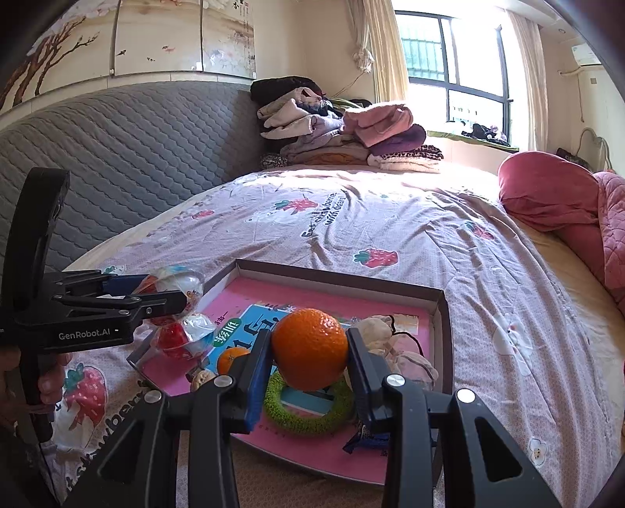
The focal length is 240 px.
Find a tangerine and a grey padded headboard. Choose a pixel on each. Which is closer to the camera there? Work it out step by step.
Tangerine: at (309, 341), depth ≈ 9.7 cm
Grey padded headboard: at (144, 147), depth ≈ 63.2 cm
Comparison: 9.7 < 63.2
Closer: tangerine
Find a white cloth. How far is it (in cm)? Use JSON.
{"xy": [289, 111], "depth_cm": 106.0}
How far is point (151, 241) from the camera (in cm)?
49.9
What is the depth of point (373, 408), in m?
0.068
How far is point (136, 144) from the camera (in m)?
0.600
